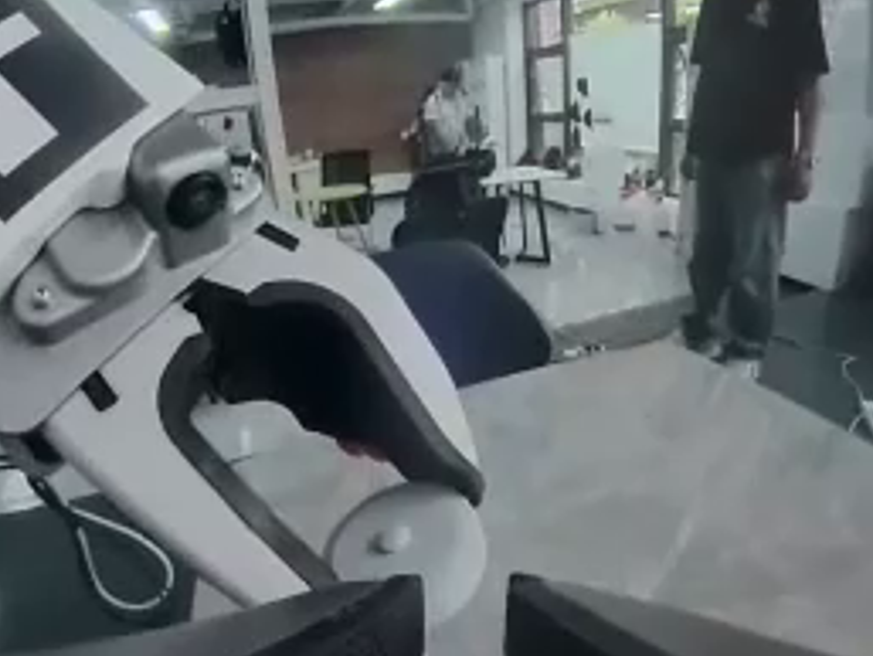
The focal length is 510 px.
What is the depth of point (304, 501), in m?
0.474
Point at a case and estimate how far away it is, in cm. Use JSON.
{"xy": [399, 538], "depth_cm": 14.2}
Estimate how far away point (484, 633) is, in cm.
34.0
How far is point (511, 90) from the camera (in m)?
5.668
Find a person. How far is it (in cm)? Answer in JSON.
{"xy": [749, 117], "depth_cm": 145.2}
